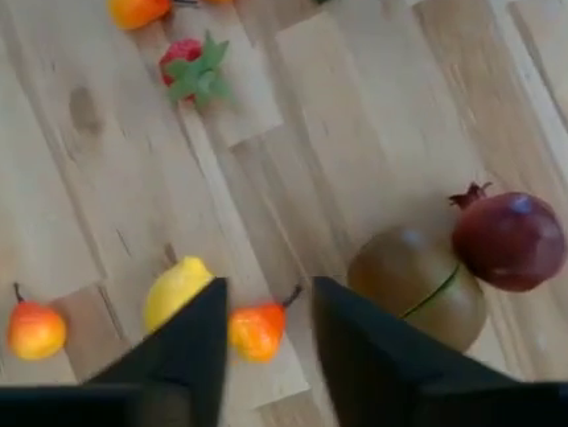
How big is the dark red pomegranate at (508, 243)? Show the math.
Physical span: about 4.5 cm
Opposite edges: (508, 192), (508, 290)
Span in the image = 290 - 192 = 98 px
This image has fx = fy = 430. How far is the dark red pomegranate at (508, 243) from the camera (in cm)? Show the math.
Depth = focal length * physical span / span in the image = 430 * 4.5 / 98 = 19.7 cm
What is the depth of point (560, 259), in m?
0.186
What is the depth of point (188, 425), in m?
0.060
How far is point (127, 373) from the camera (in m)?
0.060
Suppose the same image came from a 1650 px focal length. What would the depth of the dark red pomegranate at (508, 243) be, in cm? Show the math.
Depth = focal length * physical span / span in the image = 1650 * 4.5 / 98 = 75.8 cm
